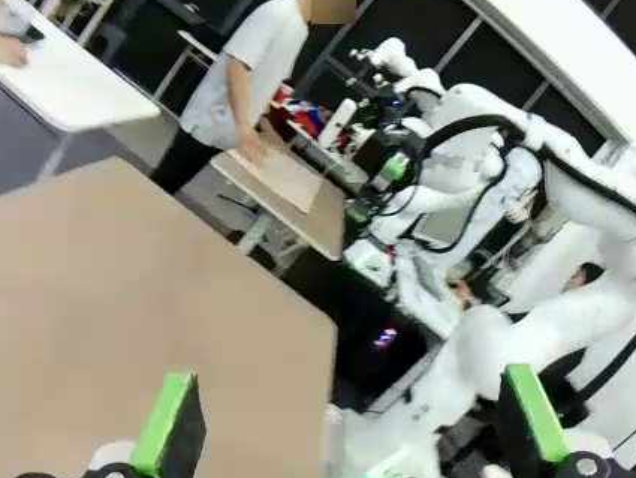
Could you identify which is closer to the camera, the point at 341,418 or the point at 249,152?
the point at 341,418

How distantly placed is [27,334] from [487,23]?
4.995 meters

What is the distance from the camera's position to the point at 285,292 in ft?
3.624

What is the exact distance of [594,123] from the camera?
477.7 cm

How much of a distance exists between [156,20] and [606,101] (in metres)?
4.432

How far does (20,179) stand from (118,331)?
2229mm

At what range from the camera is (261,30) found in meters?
2.072

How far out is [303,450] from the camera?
71.1cm

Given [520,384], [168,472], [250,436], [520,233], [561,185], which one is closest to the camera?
[168,472]

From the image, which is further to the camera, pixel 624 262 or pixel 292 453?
pixel 624 262

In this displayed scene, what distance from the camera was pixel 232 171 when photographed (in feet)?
6.434

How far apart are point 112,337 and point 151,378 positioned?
70 millimetres

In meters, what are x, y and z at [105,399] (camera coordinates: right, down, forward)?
(-0.232, 0.173, 0.541)

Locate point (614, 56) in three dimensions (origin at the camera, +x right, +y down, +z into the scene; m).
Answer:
(2.768, -1.723, 4.359)

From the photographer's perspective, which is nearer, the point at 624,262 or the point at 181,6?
the point at 624,262

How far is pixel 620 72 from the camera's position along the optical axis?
4394mm

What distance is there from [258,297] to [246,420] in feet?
1.139

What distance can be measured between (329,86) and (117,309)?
451.2 cm

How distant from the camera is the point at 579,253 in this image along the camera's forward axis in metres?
4.231

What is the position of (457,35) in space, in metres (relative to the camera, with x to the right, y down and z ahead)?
(1.282, -1.902, 4.694)

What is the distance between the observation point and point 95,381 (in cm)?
55.2

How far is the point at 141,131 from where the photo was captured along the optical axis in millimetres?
4111

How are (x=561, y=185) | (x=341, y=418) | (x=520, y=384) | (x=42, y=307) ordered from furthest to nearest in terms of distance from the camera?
(x=341, y=418) > (x=561, y=185) > (x=42, y=307) > (x=520, y=384)
